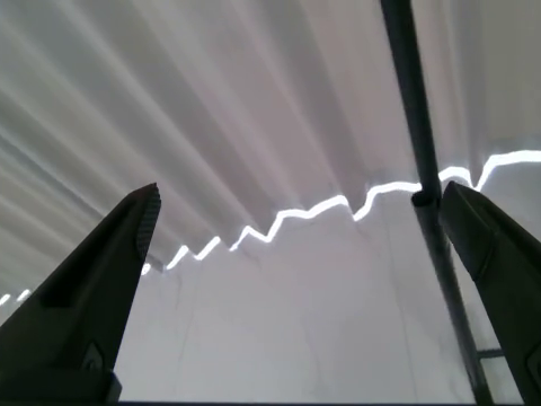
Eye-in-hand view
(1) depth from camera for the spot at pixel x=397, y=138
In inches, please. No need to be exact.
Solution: 47
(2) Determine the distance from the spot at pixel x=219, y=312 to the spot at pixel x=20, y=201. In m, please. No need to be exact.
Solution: 0.88
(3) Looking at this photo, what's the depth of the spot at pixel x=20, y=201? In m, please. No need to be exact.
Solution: 1.40
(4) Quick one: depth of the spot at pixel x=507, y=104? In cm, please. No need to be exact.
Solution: 107
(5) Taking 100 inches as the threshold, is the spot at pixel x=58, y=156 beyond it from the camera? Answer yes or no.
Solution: No
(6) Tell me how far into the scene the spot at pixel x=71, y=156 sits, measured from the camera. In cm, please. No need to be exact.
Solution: 124
